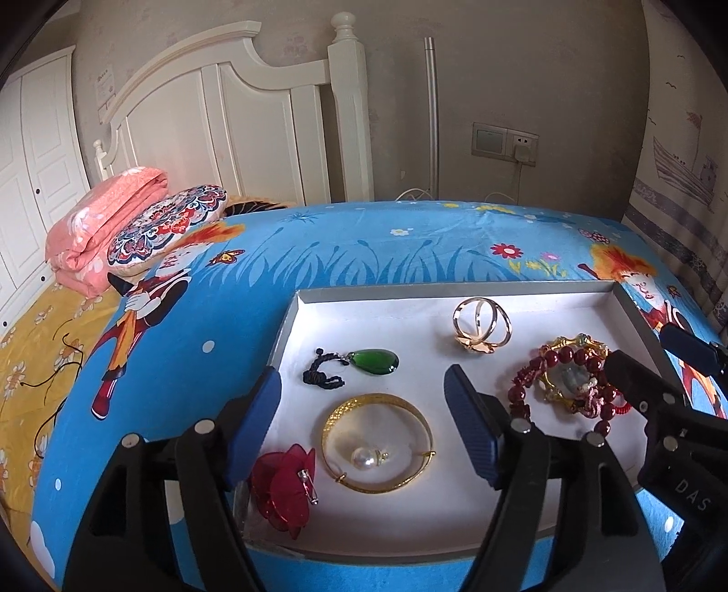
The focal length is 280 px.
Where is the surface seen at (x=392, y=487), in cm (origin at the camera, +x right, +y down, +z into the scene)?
(1.5, 9.7, 12.1)

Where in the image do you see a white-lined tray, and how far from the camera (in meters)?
(455, 292), 0.202 meters

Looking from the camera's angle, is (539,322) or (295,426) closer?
(295,426)

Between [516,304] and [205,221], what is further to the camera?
[205,221]

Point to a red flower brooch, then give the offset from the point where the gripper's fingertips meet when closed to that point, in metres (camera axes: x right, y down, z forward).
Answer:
(287, 483), offset (-0.032, 0.044, -0.031)

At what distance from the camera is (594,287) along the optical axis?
191mm

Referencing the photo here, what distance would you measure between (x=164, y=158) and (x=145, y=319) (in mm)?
973

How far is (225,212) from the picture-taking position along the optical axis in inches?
27.73

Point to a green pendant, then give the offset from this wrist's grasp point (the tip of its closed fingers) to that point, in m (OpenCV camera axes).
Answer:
[376,363], offset (0.009, 0.007, 0.050)

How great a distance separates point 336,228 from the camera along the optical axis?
34.3 cm

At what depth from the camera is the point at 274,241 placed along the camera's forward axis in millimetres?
329

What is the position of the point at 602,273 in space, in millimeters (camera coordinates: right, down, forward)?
(289, -31, 246)

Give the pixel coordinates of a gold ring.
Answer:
[480,326]

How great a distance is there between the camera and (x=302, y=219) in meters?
0.357

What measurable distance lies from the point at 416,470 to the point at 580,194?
0.812m

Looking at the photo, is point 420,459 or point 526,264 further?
point 526,264

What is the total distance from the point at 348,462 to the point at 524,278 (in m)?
0.234

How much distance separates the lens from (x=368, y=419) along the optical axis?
0.156 meters

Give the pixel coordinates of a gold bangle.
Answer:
[421, 421]

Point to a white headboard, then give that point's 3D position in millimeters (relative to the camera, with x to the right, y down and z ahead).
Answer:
[228,128], at (-420, -534, 682)

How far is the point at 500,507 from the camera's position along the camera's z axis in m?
0.044

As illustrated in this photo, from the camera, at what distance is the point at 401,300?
20.6cm

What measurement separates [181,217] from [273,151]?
345mm
